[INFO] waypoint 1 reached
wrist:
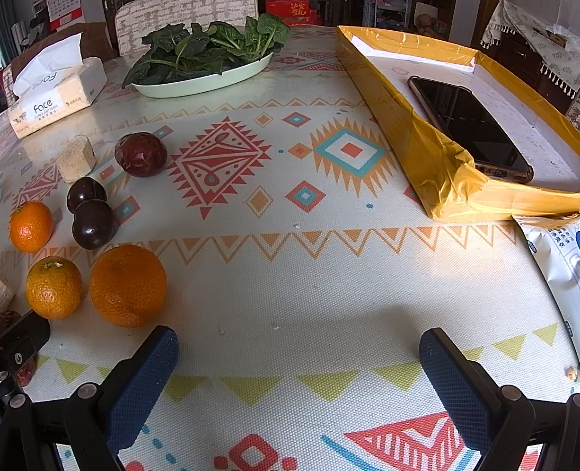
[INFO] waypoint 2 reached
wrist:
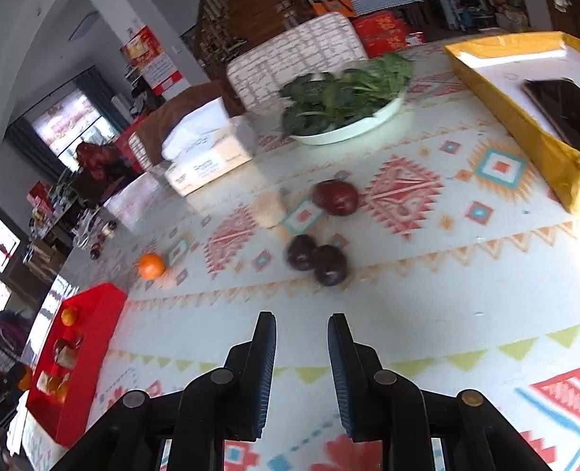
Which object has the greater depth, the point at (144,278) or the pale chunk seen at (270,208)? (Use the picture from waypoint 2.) My answer is the point at (144,278).
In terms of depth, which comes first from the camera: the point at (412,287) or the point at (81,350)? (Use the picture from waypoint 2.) The point at (412,287).
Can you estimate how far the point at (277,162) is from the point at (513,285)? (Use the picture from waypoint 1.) It comes to 6.4 inches.
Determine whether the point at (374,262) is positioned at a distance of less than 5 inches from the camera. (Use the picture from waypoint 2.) nope
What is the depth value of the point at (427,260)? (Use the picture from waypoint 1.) Its depth is about 5.4 inches.
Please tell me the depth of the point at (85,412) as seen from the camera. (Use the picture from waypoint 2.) It's about 9.2 inches away.
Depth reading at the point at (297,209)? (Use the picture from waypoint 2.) It's roughly 11.2 inches from the lens.
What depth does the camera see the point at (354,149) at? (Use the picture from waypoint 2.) 12.2 inches or so.
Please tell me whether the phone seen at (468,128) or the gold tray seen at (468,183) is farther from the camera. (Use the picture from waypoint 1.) The phone.
